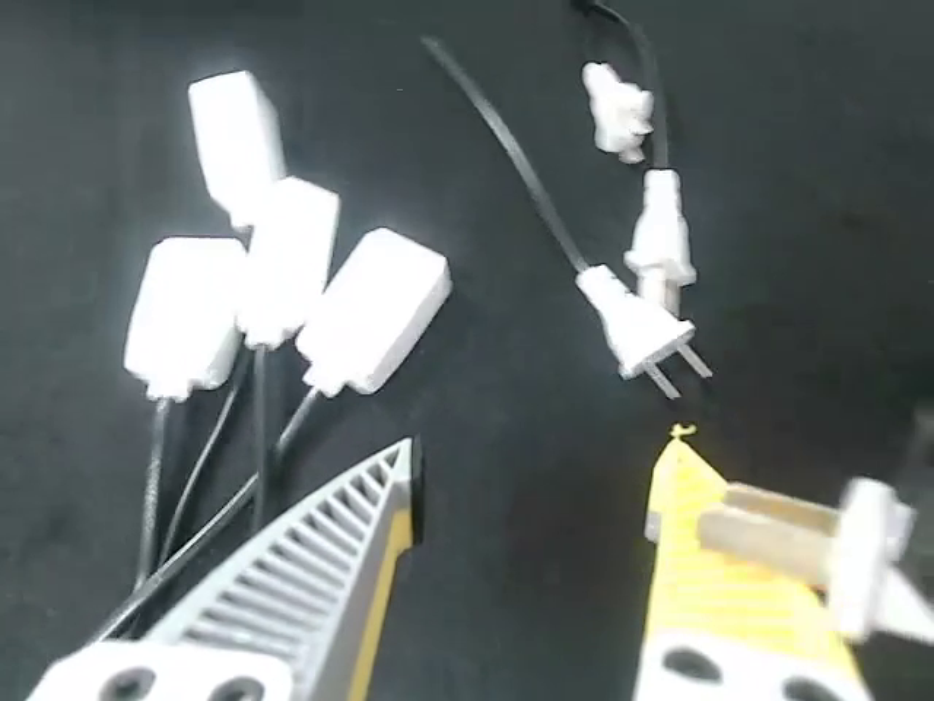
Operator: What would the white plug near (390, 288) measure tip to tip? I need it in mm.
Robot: My estimate is 58 millimeters.
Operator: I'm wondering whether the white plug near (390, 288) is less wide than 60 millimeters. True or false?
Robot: True
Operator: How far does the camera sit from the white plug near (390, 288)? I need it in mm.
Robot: The white plug near (390, 288) sits about 219 millimeters away.
